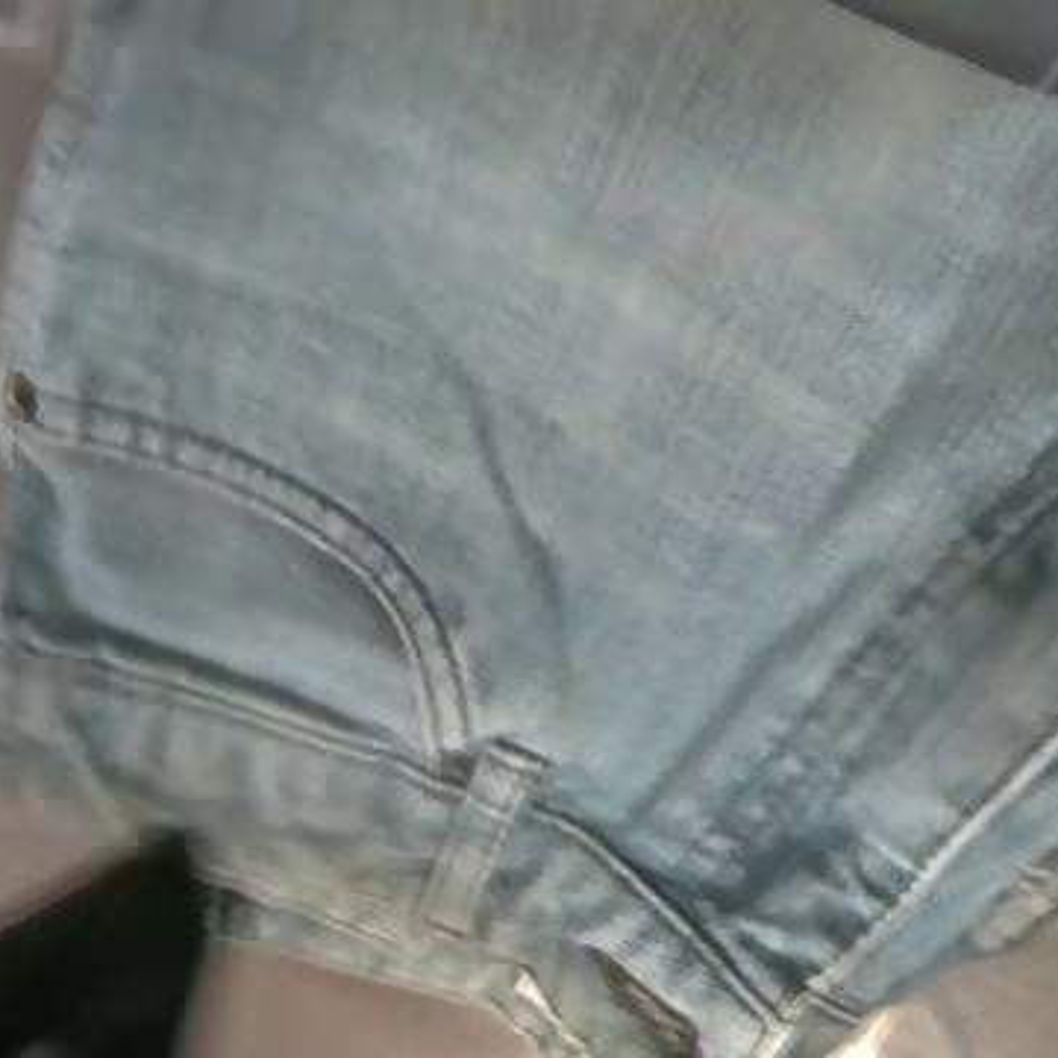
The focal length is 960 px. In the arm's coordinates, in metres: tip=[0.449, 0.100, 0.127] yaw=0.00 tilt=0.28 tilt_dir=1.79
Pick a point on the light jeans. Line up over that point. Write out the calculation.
Light jeans: at (656, 442)
Going straight down, the gripper lands at: (679, 638)
Offset right in the picture: about -0.005 m
Offset up in the picture: about 0.037 m
Picture right, in the arm's axes = (cos(yaw), sin(yaw)) = (cos(0.00), sin(0.00)) = (1.000, 0.000)
Picture up, in the arm's axes = (-sin(yaw), cos(yaw)) = (0.000, 1.000)
Move = offset right * picture right + offset up * picture up = -0.005 * (1.000, 0.000) + 0.037 * (0.000, 1.000) = (-0.005, 0.037) m
New position = tip + move = (0.449, 0.100) + (-0.005, 0.037) = (0.444, 0.137) m
Distance to move = sqrt((-0.005)^2 + 0.037^2) = 0.037 m
Lined up already (within 0.02 m)? 0.037 >= 0.02, so no
